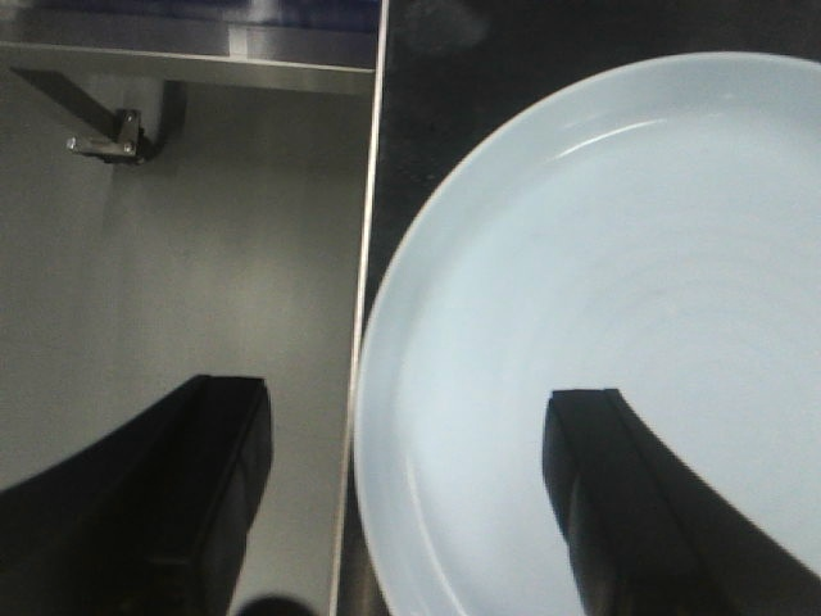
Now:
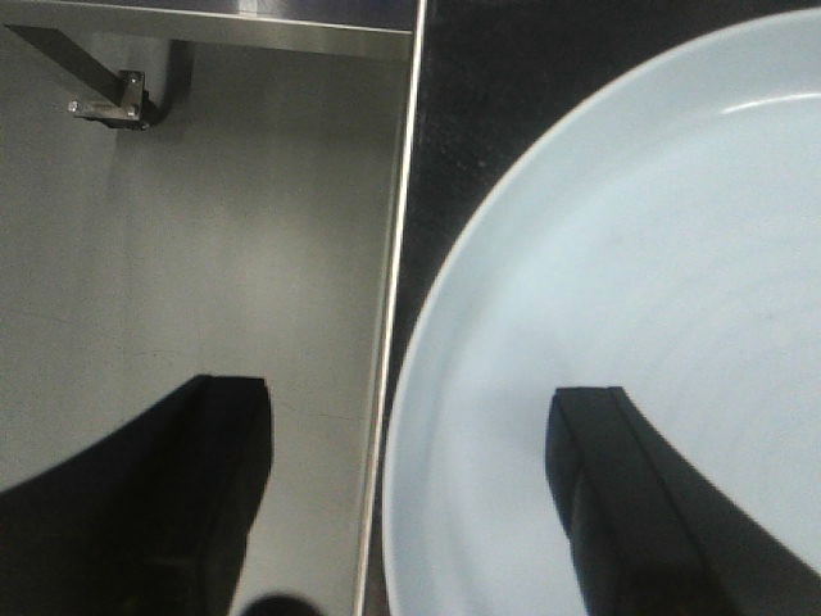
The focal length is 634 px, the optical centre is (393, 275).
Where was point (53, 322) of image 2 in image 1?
[49, 351]
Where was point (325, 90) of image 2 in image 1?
[313, 125]
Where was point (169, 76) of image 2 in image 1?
[164, 114]
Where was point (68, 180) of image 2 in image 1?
[65, 213]
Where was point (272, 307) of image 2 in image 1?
[263, 333]
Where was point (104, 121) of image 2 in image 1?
[101, 156]
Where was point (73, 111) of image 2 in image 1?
[72, 147]
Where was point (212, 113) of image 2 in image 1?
[205, 148]
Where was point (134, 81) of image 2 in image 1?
[130, 119]
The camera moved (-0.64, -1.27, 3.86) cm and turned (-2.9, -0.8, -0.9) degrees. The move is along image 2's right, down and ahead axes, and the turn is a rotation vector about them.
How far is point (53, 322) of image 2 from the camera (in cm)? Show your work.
Match in image 1: (49, 351)
Lens distortion: small
Corrected for the turn = (49, 351) rotated by (2.9, 0.8, 0.9) degrees = (61, 313)
Disparity in y = 313 − 322 = -9 px, too small to triangulate
Depth by eye ≈ 101.9 cm
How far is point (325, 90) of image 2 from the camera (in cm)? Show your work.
Match in image 1: (313, 125)
Lens distortion: small
Corrected for the turn = (313, 125) rotated by (2.9, 0.8, 0.9) degrees = (324, 90)
Disparity in x = 324 − 325 = -1 px, too small to triangulate
Depth by eye ≈ 103.9 cm
